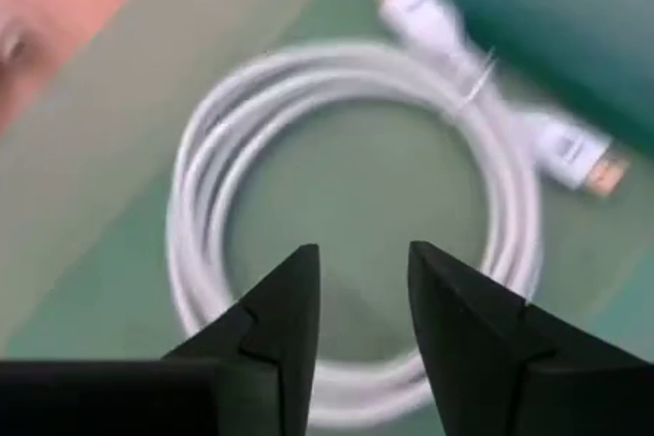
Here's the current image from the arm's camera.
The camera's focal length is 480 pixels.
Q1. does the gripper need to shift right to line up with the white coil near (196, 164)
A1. No

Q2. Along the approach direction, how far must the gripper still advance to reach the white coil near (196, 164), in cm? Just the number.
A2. 8.2

